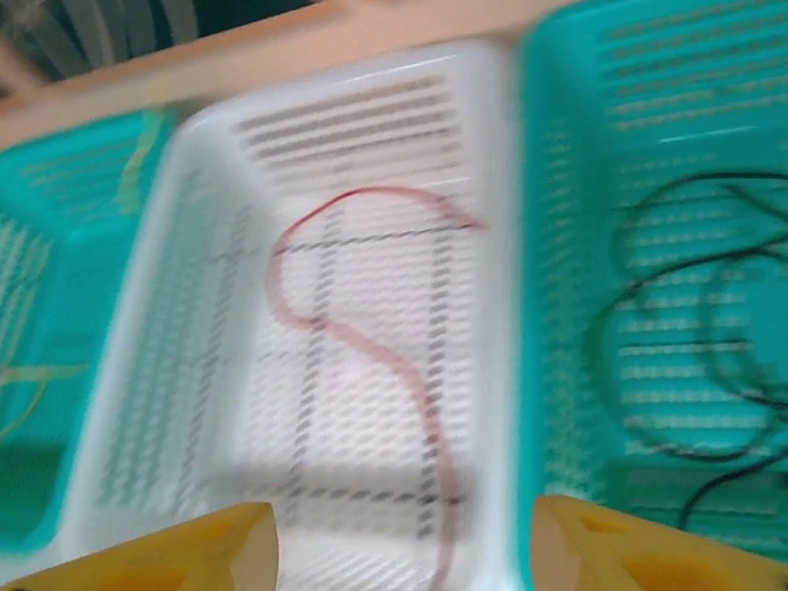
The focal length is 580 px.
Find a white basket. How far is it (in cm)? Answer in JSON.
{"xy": [224, 405], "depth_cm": 43.6}
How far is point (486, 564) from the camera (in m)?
0.240
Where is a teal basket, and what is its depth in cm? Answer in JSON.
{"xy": [34, 240], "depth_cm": 59.5}
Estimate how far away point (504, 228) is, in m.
0.301
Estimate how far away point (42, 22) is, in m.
0.478
